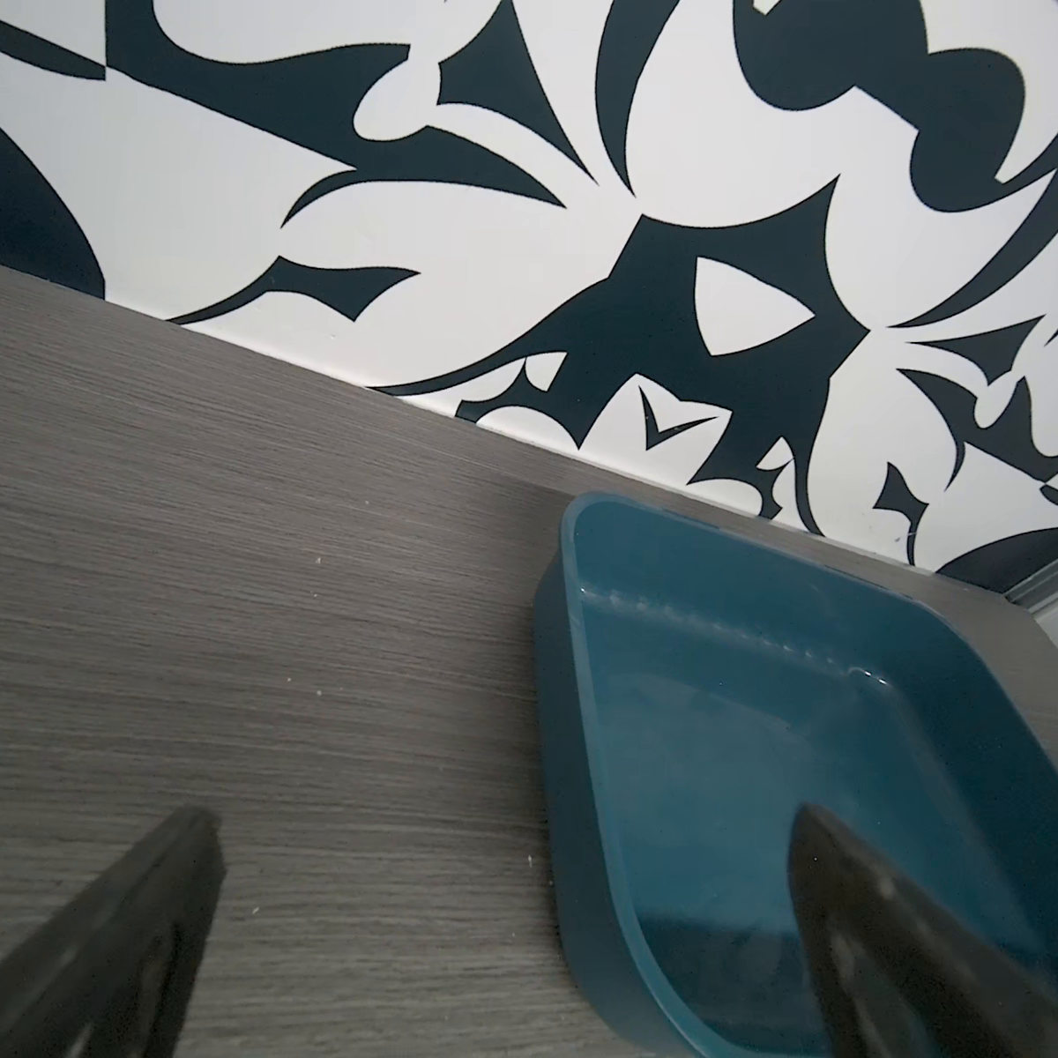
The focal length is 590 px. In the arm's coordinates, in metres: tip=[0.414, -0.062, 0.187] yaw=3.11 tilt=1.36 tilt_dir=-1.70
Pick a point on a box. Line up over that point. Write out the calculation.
Box: at (571, 732)
Going straight down, the gripper lands at: (277, 1054)
Offset right in the image ≈ 0.085 m
Offset up in the image ≈ 0.094 m
Image right, in the arm's axes = (cos(yaw), sin(yaw)) = (cos(3.11), sin(3.11)) = (-1.000, 0.032)
Image up, in the arm's axes = (-sin(yaw), cos(yaw)) = (-0.032, -1.000)
Move = offset right · image right + offset up · image up = 0.085 · (-1.000, 0.032) + 0.094 · (-0.032, -1.000) = (-0.088, -0.091) m
Goal = tip + move = (0.414, -0.062) + (-0.088, -0.091) = (0.326, -0.153) m
Length of the move = √((-0.088)² + (-0.091)²) = 0.127 m
Lined up already (within 0.02 m)? 0.127 ≥ 0.02, so no
